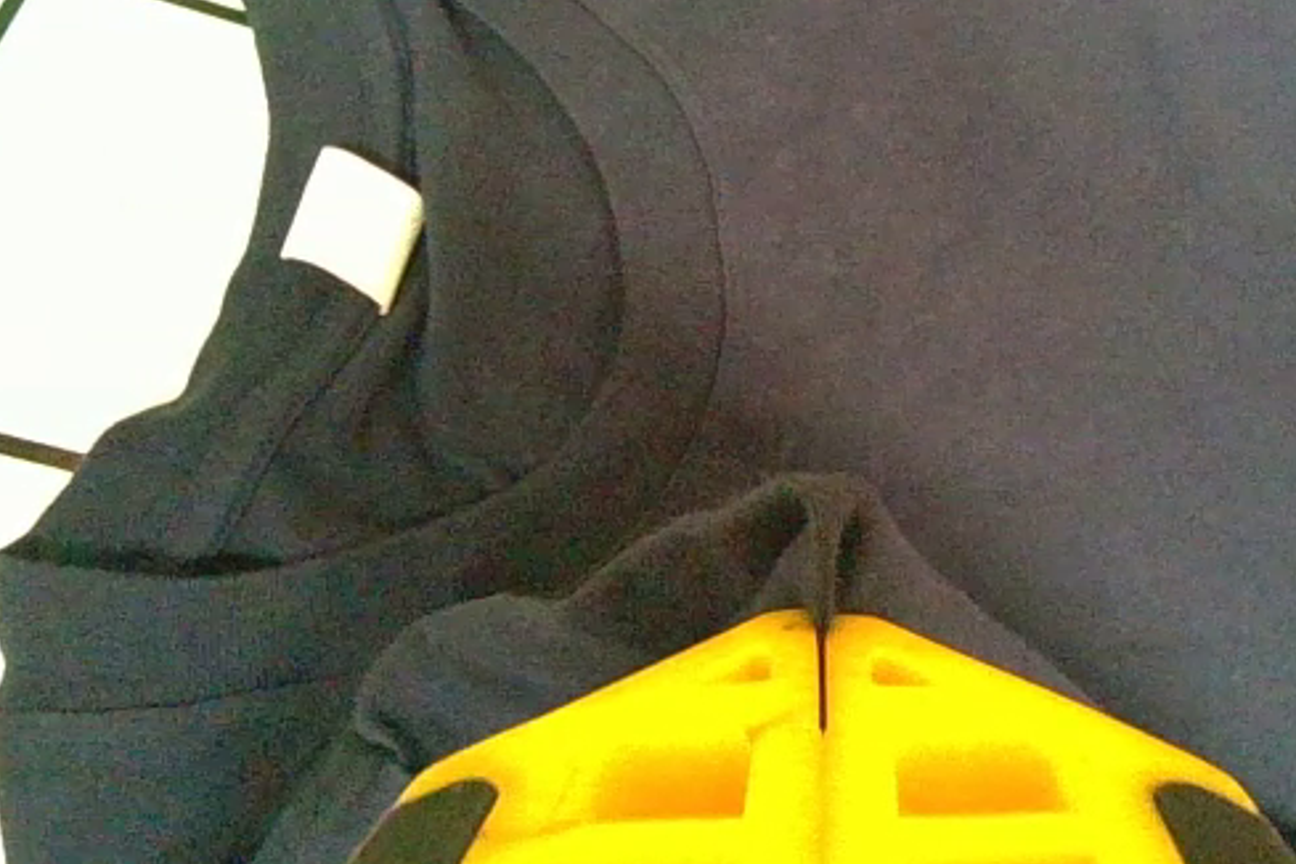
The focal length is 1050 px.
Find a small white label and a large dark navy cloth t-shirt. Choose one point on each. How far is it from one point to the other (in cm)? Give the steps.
Small white label: pixel (359, 216), depth ~ 21.1 cm
Large dark navy cloth t-shirt: pixel (1048, 91), depth ~ 27.3 cm
Offset in the image plane ~ 15.8 cm
Depth offset = 27.3 - 21.1 = 6.2 cm
Distance = sqrt(offset in the image plane**2 + depth offset**2) = sqrt(15.8**2 + 6.2**2) = 17.0 cm
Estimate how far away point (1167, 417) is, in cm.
25.1
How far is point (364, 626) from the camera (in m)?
0.19
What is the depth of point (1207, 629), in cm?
23.6
